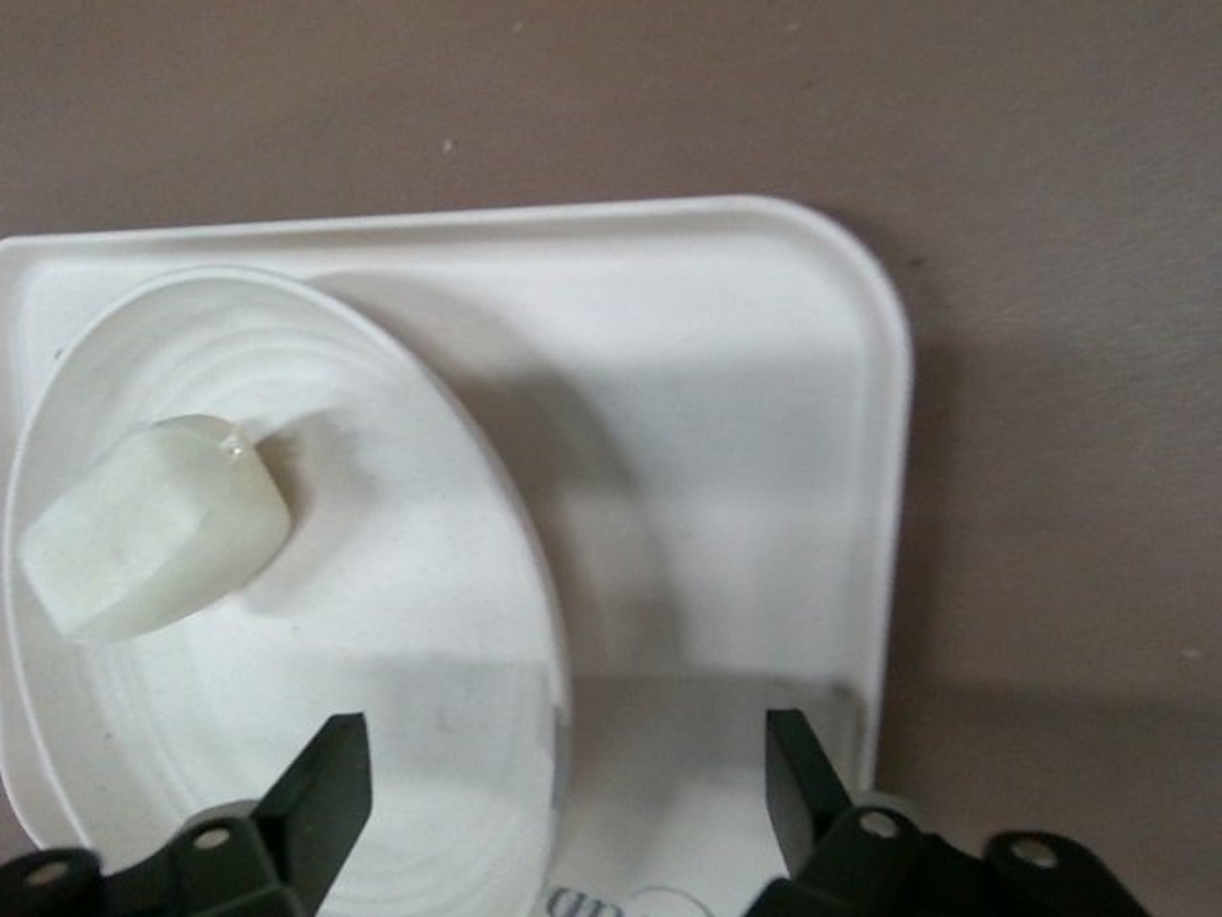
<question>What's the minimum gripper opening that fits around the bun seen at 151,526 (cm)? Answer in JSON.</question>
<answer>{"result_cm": 4.3}</answer>
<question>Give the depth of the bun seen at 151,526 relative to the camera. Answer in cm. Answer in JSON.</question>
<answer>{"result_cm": 16.8}</answer>
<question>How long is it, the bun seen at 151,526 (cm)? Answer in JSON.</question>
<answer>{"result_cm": 6.2}</answer>
